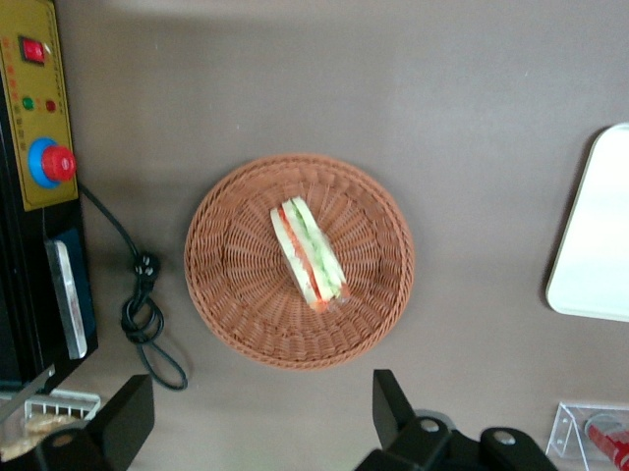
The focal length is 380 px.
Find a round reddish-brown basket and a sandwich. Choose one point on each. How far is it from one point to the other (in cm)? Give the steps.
Round reddish-brown basket: at (248, 299), depth ≈ 54.3 cm
Sandwich: at (319, 277), depth ≈ 42.7 cm
Offset across the image ≈ 11.0 cm
Depth offset = 54.3 - 42.7 = 11.6 cm
Distance = √(offset across the image² + depth offset²) = √(11.0² + 11.6²) = 16.0 cm
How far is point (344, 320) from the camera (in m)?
0.54
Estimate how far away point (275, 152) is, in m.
0.50
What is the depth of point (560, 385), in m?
0.58
